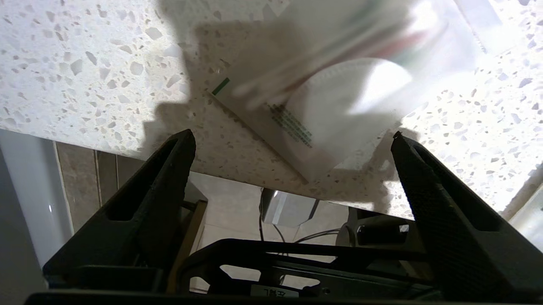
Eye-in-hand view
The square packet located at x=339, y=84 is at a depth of 11.8 centimeters.
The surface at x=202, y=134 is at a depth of 13.5 centimeters.
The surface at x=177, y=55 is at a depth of 11.6 centimeters.
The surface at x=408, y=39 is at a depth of 10.7 centimeters.
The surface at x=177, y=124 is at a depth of 13.3 centimeters.
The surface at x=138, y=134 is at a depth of 13.7 centimeters.
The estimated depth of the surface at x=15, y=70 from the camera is 12.3 centimeters.
